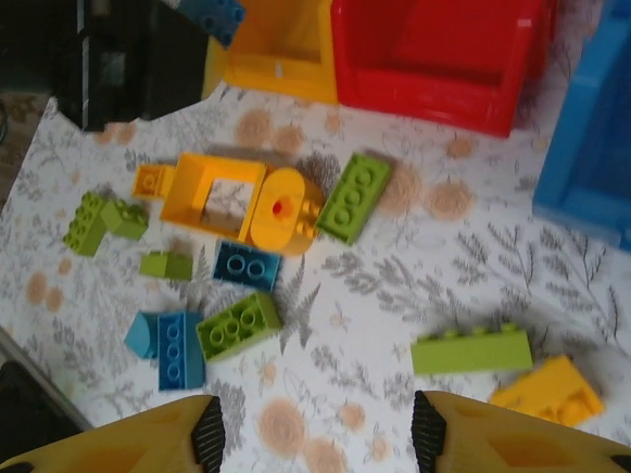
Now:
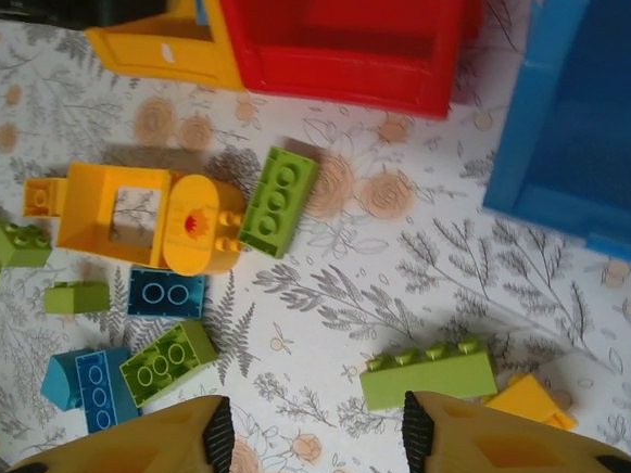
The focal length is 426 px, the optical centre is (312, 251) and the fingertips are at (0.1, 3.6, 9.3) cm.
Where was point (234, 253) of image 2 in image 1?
[308, 239]
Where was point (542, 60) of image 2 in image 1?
[587, 74]
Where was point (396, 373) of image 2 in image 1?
[444, 346]
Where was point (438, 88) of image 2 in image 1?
[503, 110]
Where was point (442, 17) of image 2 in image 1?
[512, 53]
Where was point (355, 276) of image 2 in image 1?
[413, 267]
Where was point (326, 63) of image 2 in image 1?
[411, 85]
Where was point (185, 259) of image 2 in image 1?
[268, 237]
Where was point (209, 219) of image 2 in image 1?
[293, 206]
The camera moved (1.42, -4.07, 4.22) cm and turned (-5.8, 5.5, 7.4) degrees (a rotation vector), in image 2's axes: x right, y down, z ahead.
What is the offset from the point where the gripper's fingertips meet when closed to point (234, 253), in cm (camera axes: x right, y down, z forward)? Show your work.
Same point in image 1: (308, 239)
Lens distortion: small
Without the rotation = (308, 239) rotated by (5.8, -5.5, -7.4) degrees = (262, 199)
Parallax in y = 199 − 253 = -54 px
Pixels from centre = 199 − 251 = -52 px
Depth = (focal length × move down − pixels from centre × move ahead) / parallax = (426 × (-4.07) − (-52) × 4.22) / (-54) = (-1733.82 − (-219.44)) / (-54) = -1514.38 / (-54) = 28.0 cm
Right of the camera = (x − centre x) × depth / focal length = (234 − 312) × 28.0 / 426 = -5.1 cm
Down from the camera = (y − centre y) × depth / focal length = (253 − 251) × 28.0 / 426 = 0.1 cm
From the fingertips = (right, down, depth) − fingertips = (-5.1, 0.1, 28.0) − (0.1, 3.6, 9.3) = (-5.2, -3.5, 18.7) cm
Between the fingers? no
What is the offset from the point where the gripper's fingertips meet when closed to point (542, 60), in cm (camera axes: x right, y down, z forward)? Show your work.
Same point in image 1: (587, 74)
Lens distortion: small
Without the rotation = (587, 74) rotated by (5.8, -5.5, -7.4) degrees = (517, 0)
Parallax in y = 0 − 60 = -60 px
Pixels from centre = 0 − 251 = -251 px
Depth = (focal length × move down − pixels from centre × move ahead) / parallax = (426 × (-4.07) − (-251) × 4.22) / (-60) = (-1733.82 − (-1059.22)) / (-60) = -674.6 / (-60) = 11.2 cm
Right of the camera = (x − centre x) × depth / focal length = (542 − 312) × 11.2 / 426 = 6.0 cm
Down from the camera = (y − centre y) × depth / focal length = (60 − 251) × 11.2 / 426 = -5.0 cm
From the fingertips = (right, down, depth) − fingertips = (6.0, -5.0, 11.2) − (0.1, 3.6, 9.3) = (5.9, -8.6, 1.9) cm
Between the fingers? no
